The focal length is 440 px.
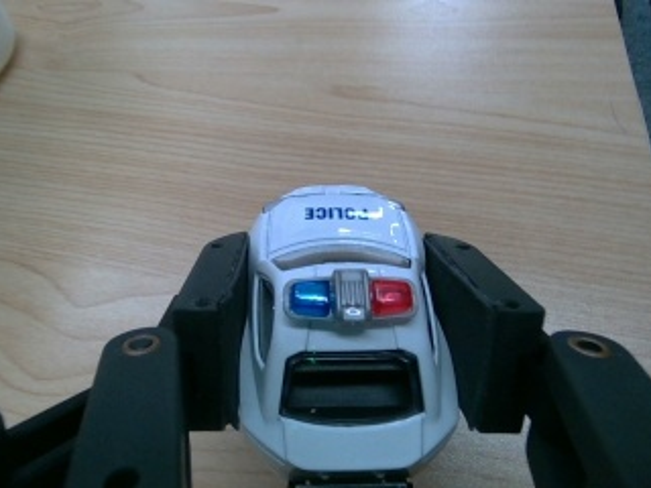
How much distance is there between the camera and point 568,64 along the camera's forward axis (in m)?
0.186

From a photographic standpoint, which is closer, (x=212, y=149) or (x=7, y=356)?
(x=7, y=356)

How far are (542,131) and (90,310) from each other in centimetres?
17.4

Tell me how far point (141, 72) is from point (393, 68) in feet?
0.374

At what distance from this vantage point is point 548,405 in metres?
0.069

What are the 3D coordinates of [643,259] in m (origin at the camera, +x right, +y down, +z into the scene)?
(0.099, 0.005, 0.144)

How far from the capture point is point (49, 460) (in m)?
0.059

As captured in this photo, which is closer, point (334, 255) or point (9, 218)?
point (334, 255)

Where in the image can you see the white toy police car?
(342, 336)

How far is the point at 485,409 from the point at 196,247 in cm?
10.8

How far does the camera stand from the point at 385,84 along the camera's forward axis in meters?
0.186

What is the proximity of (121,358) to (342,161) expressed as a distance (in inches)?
4.76

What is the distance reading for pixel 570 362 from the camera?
0.213ft

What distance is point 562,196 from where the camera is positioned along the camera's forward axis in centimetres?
15.6

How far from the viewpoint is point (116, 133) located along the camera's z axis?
0.591 feet

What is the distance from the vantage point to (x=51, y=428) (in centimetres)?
6.1

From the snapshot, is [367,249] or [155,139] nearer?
[367,249]

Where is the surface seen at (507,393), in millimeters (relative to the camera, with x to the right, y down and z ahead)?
(30, 25, 75)
